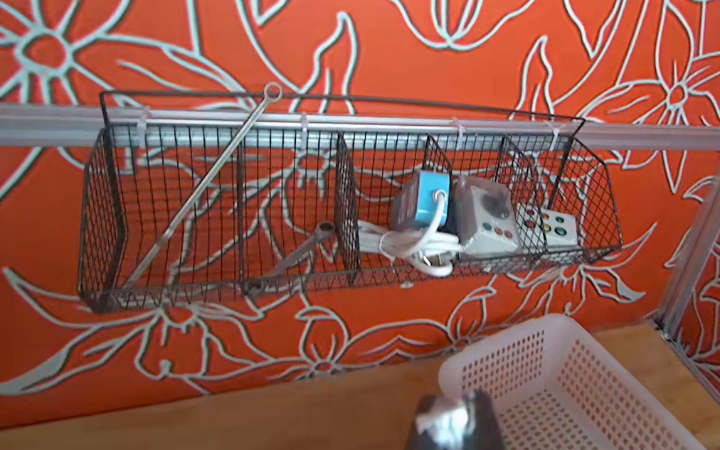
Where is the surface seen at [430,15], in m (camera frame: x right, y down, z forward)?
(0.082, -0.230, 0.528)

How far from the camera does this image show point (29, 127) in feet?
1.675

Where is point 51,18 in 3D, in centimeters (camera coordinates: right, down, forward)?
(-27.0, -17.7, 46.9)

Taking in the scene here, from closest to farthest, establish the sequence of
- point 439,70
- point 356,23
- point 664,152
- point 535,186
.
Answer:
point 356,23
point 439,70
point 535,186
point 664,152

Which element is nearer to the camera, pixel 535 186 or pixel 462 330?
pixel 535 186

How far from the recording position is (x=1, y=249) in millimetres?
584

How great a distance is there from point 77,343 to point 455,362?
46.4cm

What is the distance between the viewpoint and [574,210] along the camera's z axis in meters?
0.732

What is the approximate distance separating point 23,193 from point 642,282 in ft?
3.144

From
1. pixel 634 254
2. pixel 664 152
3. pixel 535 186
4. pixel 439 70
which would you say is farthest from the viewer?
pixel 634 254

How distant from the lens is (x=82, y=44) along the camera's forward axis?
0.485 m

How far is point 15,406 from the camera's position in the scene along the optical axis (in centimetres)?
70.2

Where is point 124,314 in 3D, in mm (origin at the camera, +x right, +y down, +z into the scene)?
(-273, 93, 669)

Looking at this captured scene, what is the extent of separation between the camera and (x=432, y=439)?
0.279ft

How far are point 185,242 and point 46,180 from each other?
14.3 centimetres

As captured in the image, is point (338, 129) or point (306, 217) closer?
point (338, 129)

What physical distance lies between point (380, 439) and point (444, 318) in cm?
19.7

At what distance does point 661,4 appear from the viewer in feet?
1.873

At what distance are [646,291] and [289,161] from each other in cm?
75.1

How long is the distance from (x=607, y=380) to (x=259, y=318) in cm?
51.0

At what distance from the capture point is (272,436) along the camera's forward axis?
71.2cm

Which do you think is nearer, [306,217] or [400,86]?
[400,86]

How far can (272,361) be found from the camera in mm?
774
